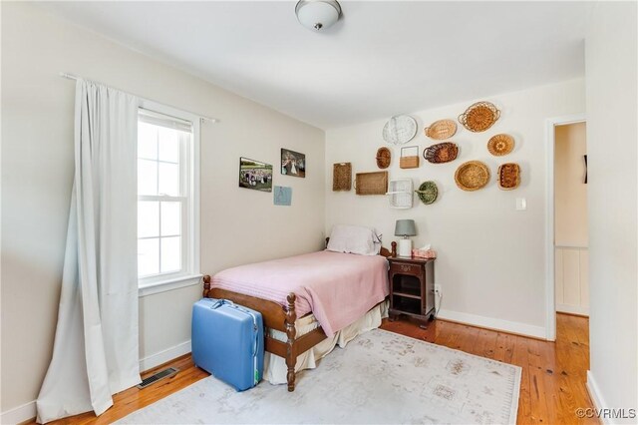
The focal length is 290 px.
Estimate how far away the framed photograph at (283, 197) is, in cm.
356.0
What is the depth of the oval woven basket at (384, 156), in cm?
378.5
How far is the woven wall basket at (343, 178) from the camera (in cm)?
411.7
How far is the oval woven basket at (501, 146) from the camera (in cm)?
302.9
